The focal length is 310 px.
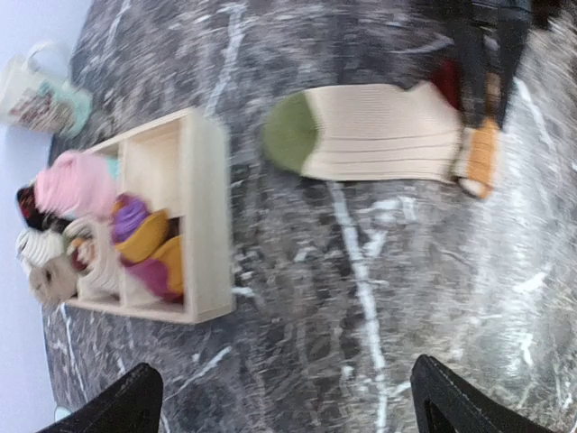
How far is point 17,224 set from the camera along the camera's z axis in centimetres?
38.6

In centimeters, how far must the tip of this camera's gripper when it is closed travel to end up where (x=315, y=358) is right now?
13.9

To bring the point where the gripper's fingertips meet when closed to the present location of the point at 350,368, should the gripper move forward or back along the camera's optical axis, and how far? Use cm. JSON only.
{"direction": "forward", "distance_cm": 11.5}

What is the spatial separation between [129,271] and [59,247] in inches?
6.98

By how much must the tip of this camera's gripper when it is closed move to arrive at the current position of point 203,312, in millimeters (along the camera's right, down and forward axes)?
(-58, 13, 117)

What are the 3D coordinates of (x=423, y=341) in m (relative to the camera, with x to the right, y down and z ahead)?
(0.100, 0.086, 0.190)

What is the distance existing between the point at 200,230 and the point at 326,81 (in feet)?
0.51

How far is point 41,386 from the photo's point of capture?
1.270 ft

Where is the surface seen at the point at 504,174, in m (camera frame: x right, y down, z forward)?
(0.156, -0.030, 0.176)

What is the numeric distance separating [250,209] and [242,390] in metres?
0.16

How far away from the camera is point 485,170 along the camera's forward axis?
0.16 meters

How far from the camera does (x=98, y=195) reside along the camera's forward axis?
23.3 cm

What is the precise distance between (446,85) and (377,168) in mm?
83

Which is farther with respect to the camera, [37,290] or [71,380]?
[71,380]

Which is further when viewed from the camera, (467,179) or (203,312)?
(203,312)

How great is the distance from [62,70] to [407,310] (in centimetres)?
65.7

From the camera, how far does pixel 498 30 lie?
0.385 ft

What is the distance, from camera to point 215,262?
231mm

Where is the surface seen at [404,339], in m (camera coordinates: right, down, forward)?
(0.087, 0.086, 0.195)

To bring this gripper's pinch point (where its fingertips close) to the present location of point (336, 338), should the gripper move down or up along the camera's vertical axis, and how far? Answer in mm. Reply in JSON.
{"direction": "down", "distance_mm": 35}

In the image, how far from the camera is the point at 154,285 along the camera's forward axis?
0.22 m

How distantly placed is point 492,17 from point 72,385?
62.4 centimetres

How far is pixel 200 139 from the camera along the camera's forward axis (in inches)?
9.00

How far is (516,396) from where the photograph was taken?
0.507 ft

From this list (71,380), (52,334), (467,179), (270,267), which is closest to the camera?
(467,179)

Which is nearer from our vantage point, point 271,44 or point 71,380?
point 271,44

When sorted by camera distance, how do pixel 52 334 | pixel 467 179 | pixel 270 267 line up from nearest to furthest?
pixel 467 179
pixel 270 267
pixel 52 334
